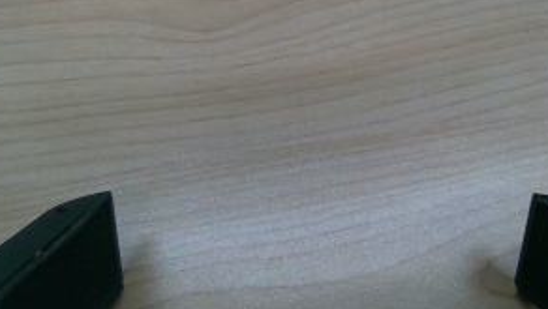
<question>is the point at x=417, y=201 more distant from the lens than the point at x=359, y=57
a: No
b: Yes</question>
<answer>a</answer>
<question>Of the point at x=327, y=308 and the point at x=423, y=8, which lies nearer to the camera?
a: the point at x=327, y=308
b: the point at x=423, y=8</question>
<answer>a</answer>
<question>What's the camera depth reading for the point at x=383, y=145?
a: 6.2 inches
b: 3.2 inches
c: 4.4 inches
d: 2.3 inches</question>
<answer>c</answer>
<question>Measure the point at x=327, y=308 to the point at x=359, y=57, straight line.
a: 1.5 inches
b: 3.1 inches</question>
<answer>b</answer>
